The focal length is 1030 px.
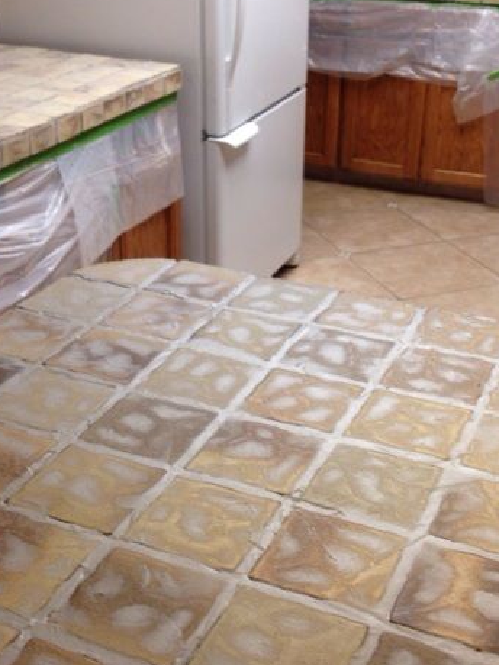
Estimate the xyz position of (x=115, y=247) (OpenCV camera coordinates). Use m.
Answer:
(-0.33, -0.21, 2.54)

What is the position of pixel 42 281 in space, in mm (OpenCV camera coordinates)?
(-453, -111, 2239)

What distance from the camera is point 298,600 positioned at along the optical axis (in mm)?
840

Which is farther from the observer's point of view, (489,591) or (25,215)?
(25,215)

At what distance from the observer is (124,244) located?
257 cm

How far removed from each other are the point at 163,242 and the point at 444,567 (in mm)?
1982

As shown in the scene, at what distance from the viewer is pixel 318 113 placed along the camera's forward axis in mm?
4164

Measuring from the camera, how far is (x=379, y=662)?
78cm

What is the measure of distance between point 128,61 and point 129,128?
0.26m

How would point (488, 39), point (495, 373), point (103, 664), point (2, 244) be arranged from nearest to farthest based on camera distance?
point (103, 664) < point (495, 373) < point (2, 244) < point (488, 39)

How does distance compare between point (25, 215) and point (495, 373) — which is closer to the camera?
point (495, 373)

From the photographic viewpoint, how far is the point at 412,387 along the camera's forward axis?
1.16 meters

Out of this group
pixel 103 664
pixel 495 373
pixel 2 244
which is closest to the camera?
pixel 103 664

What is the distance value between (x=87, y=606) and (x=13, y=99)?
167 centimetres

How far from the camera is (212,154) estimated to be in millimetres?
2762

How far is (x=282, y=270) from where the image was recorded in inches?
137

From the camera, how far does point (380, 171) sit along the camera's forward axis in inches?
164

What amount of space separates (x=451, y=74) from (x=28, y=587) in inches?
132

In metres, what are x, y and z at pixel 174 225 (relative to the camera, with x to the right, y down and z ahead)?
(-0.20, -0.29, 2.79)

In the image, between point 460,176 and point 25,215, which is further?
point 460,176

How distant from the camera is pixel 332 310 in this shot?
53.7 inches

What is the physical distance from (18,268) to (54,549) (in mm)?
1331

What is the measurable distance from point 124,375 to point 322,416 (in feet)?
0.79
